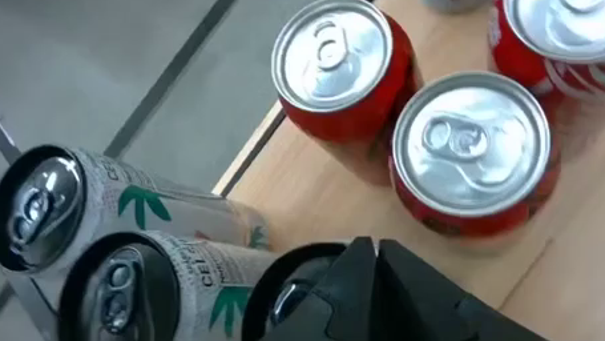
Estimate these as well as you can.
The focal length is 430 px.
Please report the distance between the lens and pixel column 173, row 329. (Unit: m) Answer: Around 0.143 m
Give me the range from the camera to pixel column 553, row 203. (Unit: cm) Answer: Around 23.9 cm
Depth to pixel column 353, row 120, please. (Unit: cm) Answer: Around 17.6 cm
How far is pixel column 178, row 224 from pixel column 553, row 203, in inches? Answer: Around 8.2 in
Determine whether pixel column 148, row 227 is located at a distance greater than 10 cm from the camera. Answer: Yes
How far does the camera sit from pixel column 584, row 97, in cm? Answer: Around 15.2 cm
